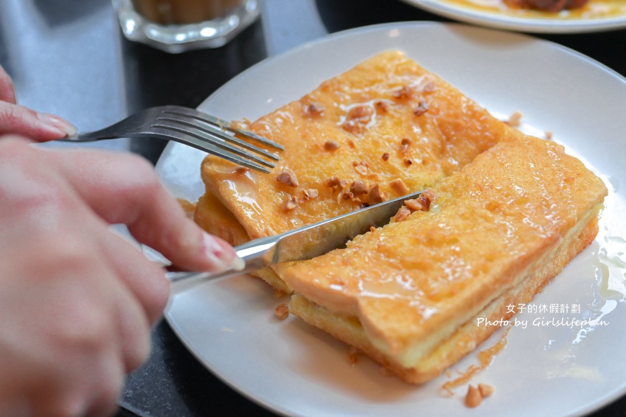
Query: Please estimate how far the fork tine seen at (210, 140) lies from the french toast seen at (454, 259). (Unit: centimetres)
Result: 11.1 cm
Query: Give me the depth of the butter knife. (Unit: centimetres)
Result: 34.9 cm
Query: From the camera's point of view, is the silver fork or the french toast seen at (454, 259) farther away?
Result: The silver fork
Query: In this picture, how far from the camera is pixel (252, 288)? (Unit: centimetres)
Result: 35.9 cm
Query: How far is the silver fork seen at (189, 134) from pixel (452, 199)? (Unit: centimetres)
Result: 10.9 cm
Query: What distance separates the fork tine seen at (210, 140) from the camera? (Unit: centimetres)
Result: 37.4 cm
